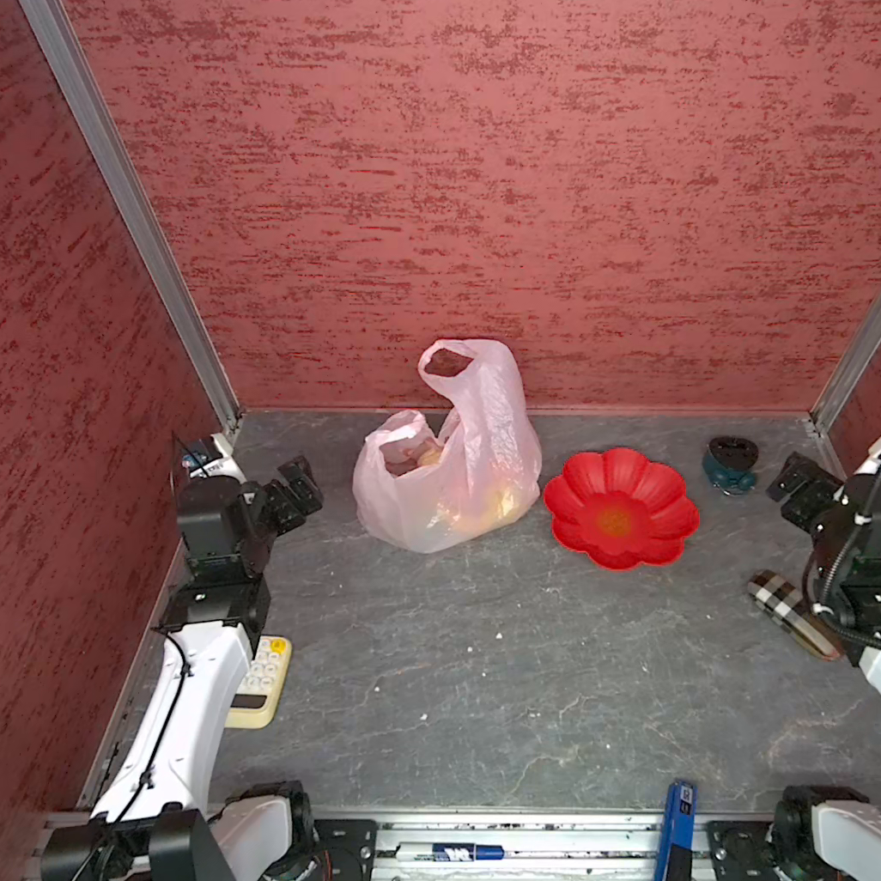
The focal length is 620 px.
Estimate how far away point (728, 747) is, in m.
0.845
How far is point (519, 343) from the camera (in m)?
1.128
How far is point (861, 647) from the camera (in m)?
0.565
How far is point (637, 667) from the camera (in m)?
0.915
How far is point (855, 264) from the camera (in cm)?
102.3
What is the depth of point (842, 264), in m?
1.023
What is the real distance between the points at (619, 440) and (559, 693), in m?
0.514
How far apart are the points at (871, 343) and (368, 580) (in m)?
0.979
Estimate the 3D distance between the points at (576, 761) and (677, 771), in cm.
13.3
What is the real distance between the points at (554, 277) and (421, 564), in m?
0.520
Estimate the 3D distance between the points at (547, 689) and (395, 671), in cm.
22.2
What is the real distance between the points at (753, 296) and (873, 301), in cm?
21.2
